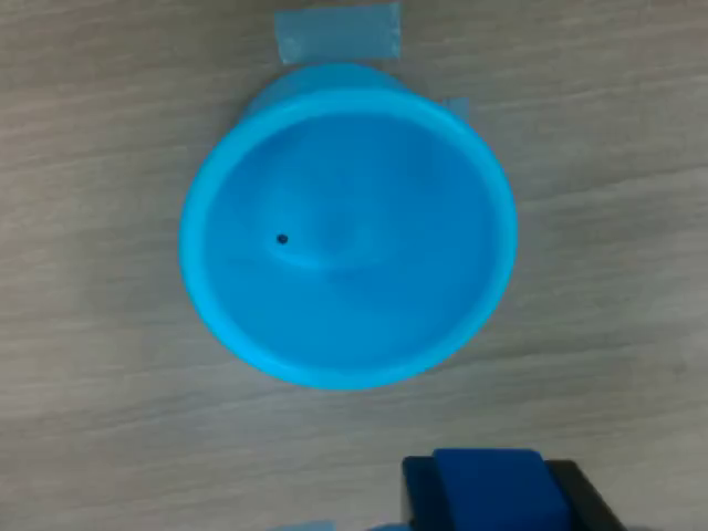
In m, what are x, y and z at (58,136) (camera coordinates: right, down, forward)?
(-0.108, -0.048, 0.250)

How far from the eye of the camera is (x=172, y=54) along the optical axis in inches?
9.43

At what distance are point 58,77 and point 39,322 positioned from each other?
10.5cm

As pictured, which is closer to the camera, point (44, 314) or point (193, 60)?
point (193, 60)

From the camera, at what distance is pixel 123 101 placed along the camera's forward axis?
0.25 metres

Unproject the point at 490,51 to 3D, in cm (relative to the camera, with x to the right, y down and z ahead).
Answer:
(5.0, -7.9, 24.9)

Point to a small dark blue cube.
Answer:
(487, 489)

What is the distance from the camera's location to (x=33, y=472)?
0.33 metres

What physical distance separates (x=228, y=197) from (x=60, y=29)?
0.264 feet

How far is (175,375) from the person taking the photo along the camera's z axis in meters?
0.30

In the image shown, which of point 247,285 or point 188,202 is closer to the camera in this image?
point 188,202

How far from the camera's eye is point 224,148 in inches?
7.16

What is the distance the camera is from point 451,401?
12.86 inches

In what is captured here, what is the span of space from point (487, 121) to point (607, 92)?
47 millimetres

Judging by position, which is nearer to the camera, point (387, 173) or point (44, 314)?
point (387, 173)

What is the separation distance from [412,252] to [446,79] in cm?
6.6

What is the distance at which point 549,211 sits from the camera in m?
0.28

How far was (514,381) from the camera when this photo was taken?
324 mm
